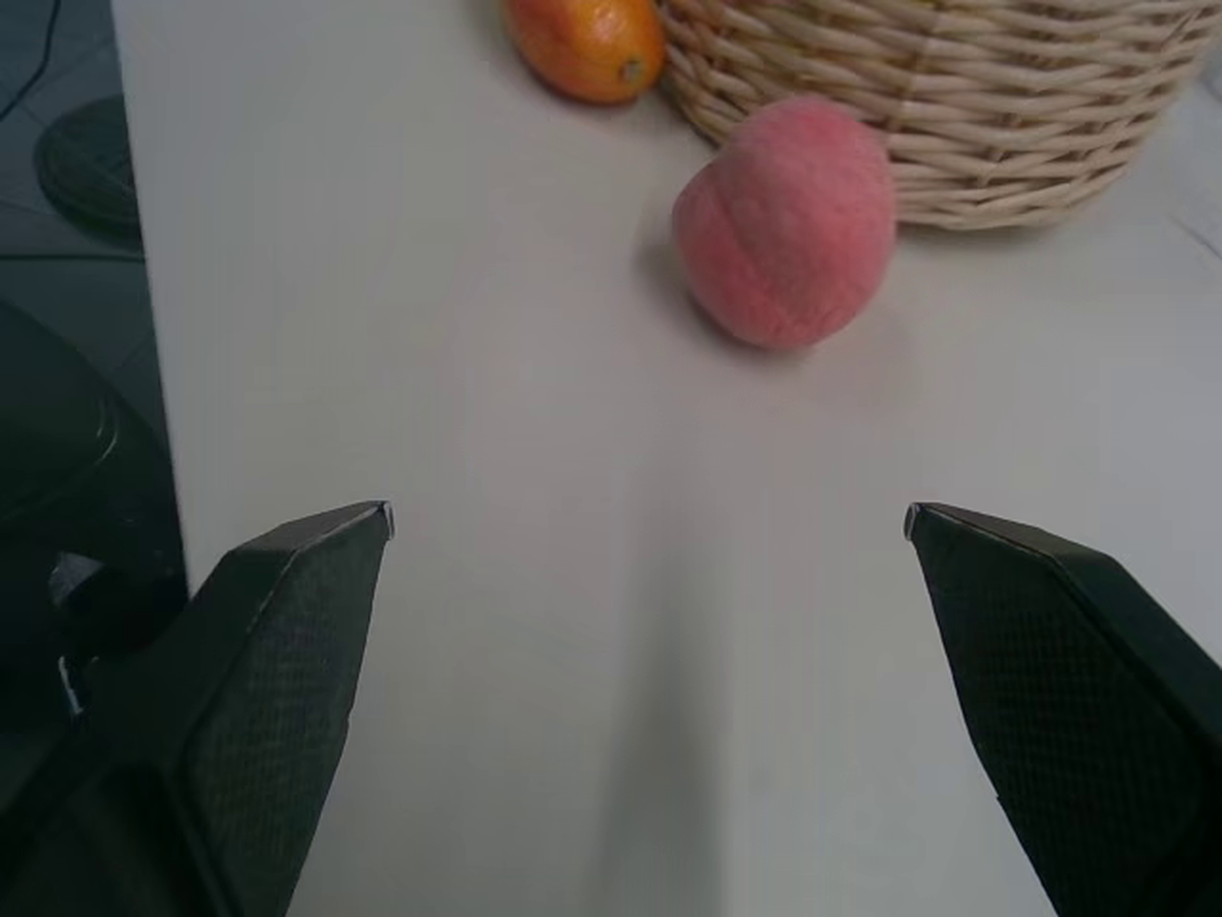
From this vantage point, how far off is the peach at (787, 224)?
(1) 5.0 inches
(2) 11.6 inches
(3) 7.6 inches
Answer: 3
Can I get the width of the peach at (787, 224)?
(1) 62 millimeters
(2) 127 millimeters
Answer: 1
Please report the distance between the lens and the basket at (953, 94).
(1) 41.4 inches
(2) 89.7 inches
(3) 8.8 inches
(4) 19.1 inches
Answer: 3
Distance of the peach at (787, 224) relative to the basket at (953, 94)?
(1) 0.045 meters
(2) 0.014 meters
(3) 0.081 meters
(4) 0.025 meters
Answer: 3
